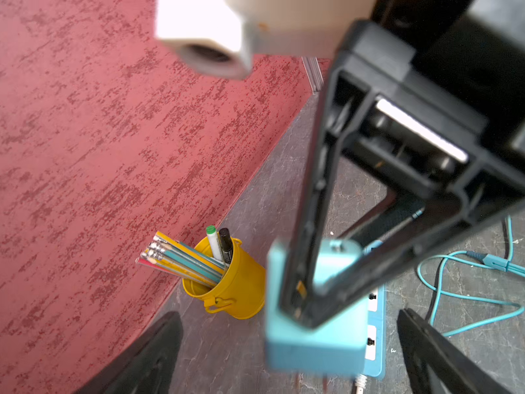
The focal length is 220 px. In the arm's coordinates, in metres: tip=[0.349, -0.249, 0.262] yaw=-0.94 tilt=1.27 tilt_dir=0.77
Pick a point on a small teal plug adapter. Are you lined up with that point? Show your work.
Small teal plug adapter: at (313, 347)
Where the gripper would land if lowered straight down: (289, 320)
Offset right in the image ~ 0.012 m
Offset up in the image ~ -0.011 m
Image right, in the arm's axes = (cos(yaw), sin(yaw)) = (cos(-0.94), sin(-0.94)) = (0.590, -0.808)
Image up, in the arm's axes = (-sin(yaw), cos(yaw)) = (0.808, 0.590)
Move = offset right * image right + offset up * image up = 0.012 * (0.590, -0.808) + (-0.011) * (0.808, 0.590) = (-0.002, -0.016) m
Target = tip + move = (0.349, -0.249) + (-0.002, -0.016) = (0.347, -0.265) m
Distance to move = sqrt((-0.002)**2 + (-0.016)**2) = 0.016 m
Lined up (within 0.02 m)? 0.016 < 0.02, so yes
